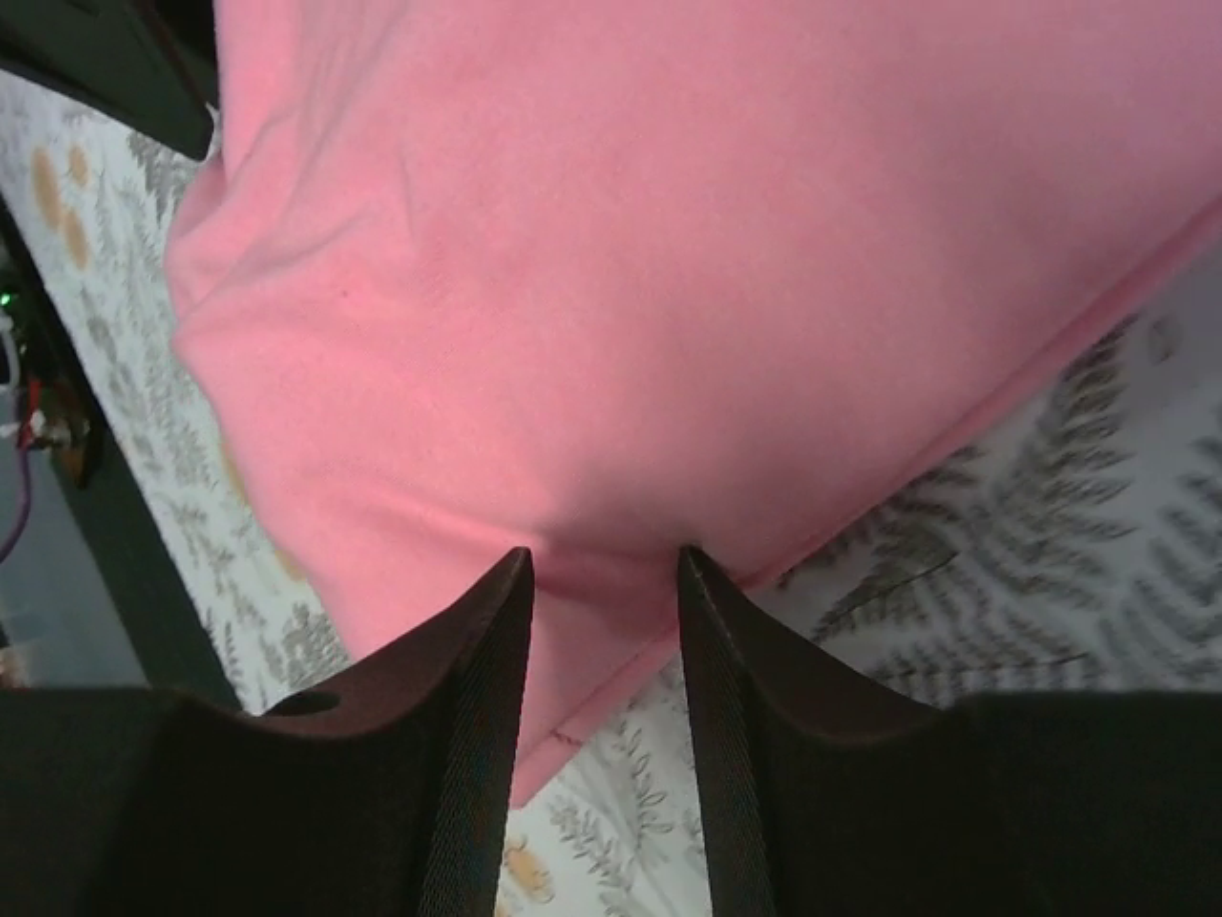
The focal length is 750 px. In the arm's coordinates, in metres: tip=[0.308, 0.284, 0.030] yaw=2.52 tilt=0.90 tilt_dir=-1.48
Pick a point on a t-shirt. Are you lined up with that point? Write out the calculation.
T-shirt: pixel (669, 268)
Where the gripper would land if it went straight down: (604, 563)
Error right in the image ≈ 0.013 m
Error up in the image ≈ 0.056 m
Image right, in the arm's axes = (cos(yaw), sin(yaw)) = (cos(2.52), sin(2.52)) = (-0.813, 0.582)
Image up, in the arm's axes = (-sin(yaw), cos(yaw)) = (-0.582, -0.813)
Move = error right × image right + error up × image up = 0.013 × (-0.813, 0.582) + 0.056 × (-0.582, -0.813) = (-0.043, -0.038) m
New position = tip + move = (0.308, 0.284) + (-0.043, -0.038) = (0.265, 0.246) m
Distance to move = √((-0.043)² + (-0.038)²) = 0.057 m
Lined up (within 0.02 m)? 0.057 ≥ 0.02, so no
